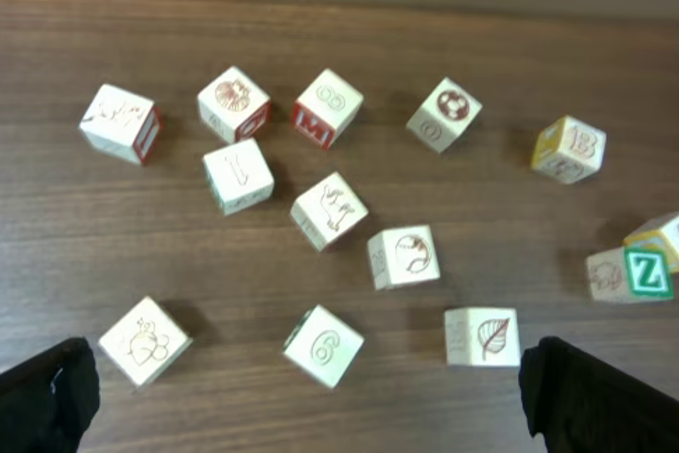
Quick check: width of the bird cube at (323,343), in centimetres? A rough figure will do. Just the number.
3

